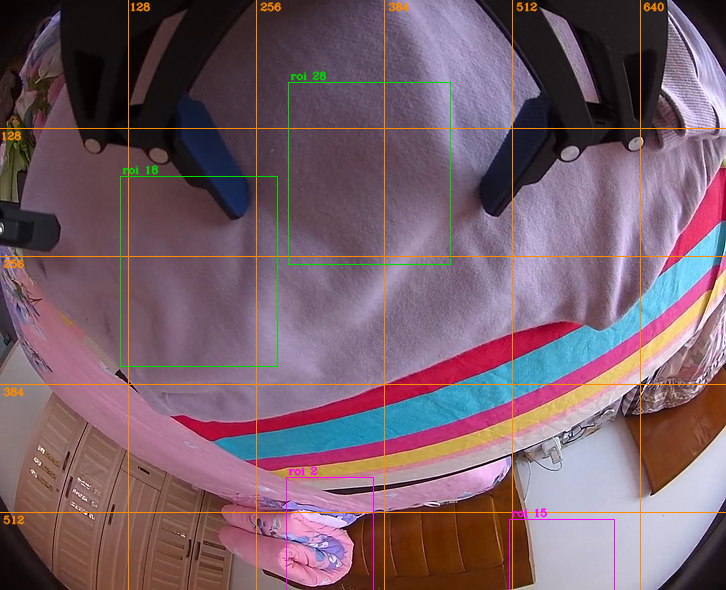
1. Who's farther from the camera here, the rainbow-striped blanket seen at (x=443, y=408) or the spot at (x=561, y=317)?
rainbow-striped blanket seen at (x=443, y=408)
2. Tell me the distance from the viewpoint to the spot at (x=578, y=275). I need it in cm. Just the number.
12.3
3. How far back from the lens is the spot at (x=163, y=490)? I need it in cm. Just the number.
146.5
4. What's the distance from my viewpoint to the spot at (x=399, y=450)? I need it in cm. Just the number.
27.3
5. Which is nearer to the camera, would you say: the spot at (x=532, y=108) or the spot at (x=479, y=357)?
spot at (x=532, y=108)
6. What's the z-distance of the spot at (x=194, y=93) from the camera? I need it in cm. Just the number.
7.8
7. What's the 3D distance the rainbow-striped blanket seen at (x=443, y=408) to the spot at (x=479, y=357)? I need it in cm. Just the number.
6.9
